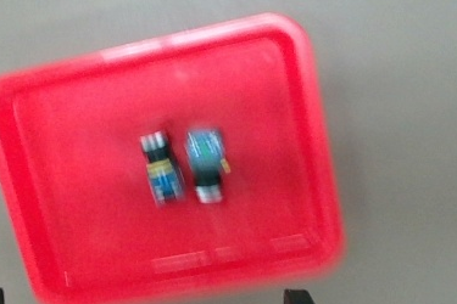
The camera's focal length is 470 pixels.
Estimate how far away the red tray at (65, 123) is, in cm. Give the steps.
True span ≈ 33.0 cm
Edges: (7, 206), (326, 135)
Span in pixels = sqrt((326 - 7)^2 + (206 - 135)^2) = 327 px
Distance = focal length * true span / span in pixels = 470 * 33.0 / 327 = 47.4 cm
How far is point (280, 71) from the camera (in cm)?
47.4
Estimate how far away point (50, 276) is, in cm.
51.5
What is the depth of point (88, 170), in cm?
51.0
